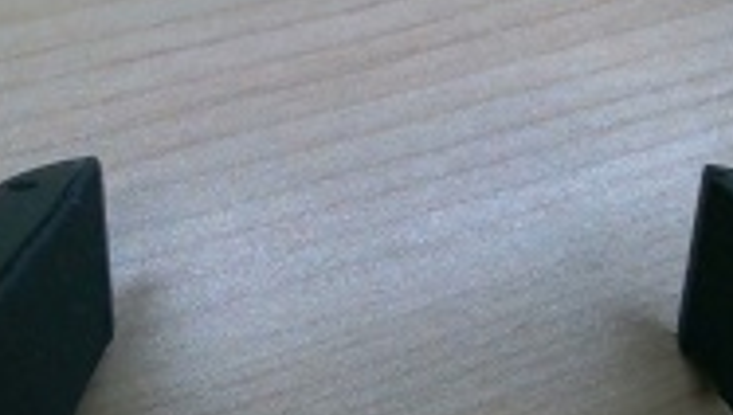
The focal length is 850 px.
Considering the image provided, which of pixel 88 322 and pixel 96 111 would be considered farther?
pixel 96 111

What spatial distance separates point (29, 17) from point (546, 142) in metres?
0.079

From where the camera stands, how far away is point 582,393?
107 mm

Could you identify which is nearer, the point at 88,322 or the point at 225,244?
the point at 88,322

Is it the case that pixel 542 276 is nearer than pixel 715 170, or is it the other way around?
pixel 715 170

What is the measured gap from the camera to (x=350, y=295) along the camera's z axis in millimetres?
111

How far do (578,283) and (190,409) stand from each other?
5.2 centimetres

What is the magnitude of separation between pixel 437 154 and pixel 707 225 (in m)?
0.040

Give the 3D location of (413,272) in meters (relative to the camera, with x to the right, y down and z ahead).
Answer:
(0.006, 0.008, 0.113)

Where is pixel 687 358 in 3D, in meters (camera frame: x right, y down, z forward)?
(0.040, 0.019, 0.110)

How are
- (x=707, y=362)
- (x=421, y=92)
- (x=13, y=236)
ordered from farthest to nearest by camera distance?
(x=421, y=92) → (x=707, y=362) → (x=13, y=236)

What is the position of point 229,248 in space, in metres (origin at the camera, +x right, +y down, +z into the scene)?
(-0.018, 0.005, 0.113)

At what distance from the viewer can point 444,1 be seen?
13.2 centimetres

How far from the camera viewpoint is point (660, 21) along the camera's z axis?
0.133m

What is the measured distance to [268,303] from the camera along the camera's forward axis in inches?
4.32

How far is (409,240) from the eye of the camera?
0.115 meters

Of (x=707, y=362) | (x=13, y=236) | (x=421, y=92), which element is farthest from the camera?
(x=421, y=92)

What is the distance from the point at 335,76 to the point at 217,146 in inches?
0.81

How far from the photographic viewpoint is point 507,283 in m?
0.113

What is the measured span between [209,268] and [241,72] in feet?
0.101

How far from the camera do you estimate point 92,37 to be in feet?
0.410

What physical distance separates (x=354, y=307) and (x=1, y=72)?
6.2 cm

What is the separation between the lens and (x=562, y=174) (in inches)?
4.74
